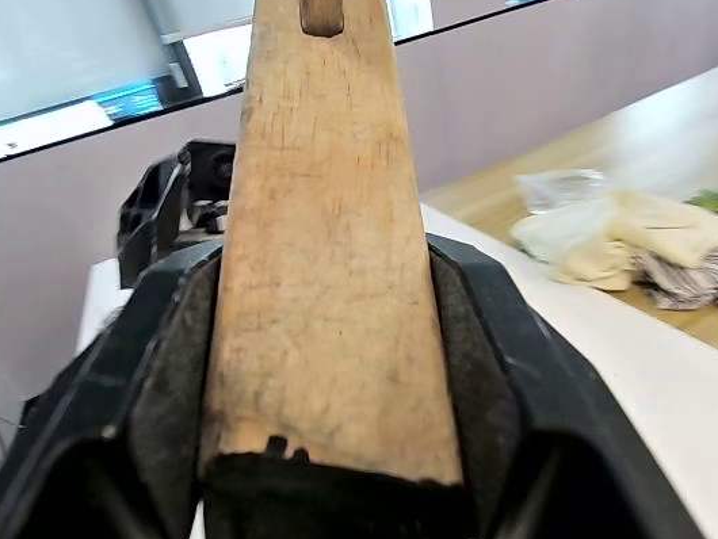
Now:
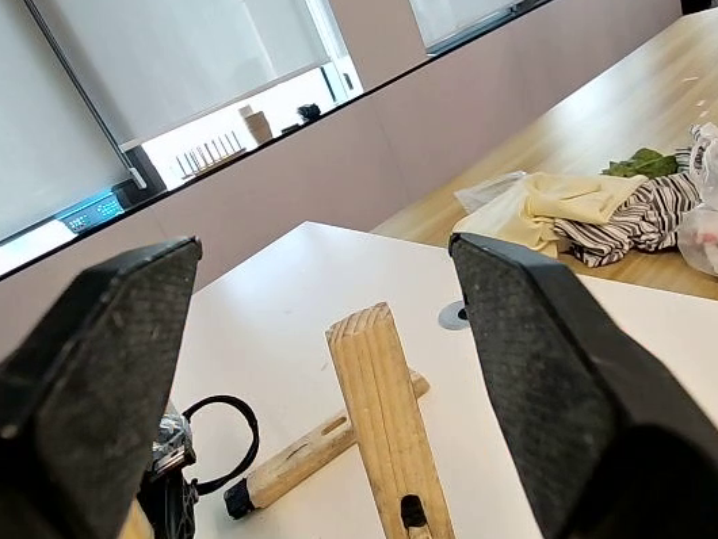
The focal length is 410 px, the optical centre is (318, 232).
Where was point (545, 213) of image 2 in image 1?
[628, 239]
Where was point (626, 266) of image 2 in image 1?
[701, 318]
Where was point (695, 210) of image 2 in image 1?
out of view
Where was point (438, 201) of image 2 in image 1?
[493, 181]
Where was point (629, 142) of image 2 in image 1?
out of view
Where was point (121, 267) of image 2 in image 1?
on the gripper
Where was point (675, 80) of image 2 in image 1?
out of view
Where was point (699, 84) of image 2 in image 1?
out of view
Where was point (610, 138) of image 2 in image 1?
[702, 160]
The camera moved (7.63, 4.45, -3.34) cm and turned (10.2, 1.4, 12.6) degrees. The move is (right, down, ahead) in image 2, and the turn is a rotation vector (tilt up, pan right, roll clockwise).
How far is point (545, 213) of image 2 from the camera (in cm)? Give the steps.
Same point in image 1: (628, 239)
Lens distortion: small
Corrected for the turn = (628, 239) rotated by (-10.2, -1.4, -12.6) degrees = (616, 245)
Disparity in x = 616 - 545 = 71 px
Pixels from centre = 616 - 318 = 298 px
Depth = (focal length * move right - pixels from centre * move ahead) / disparity = (410 * 7.63 - 298 * (-3.34)) / 71 = (3128.3 - (-995.32)) / 71 = 4123.62 / 71 = 58.1 cm
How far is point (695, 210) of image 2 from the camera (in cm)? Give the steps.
Same point in image 1: out of view, so can't triangulate
Depth ≈ 47.7 cm
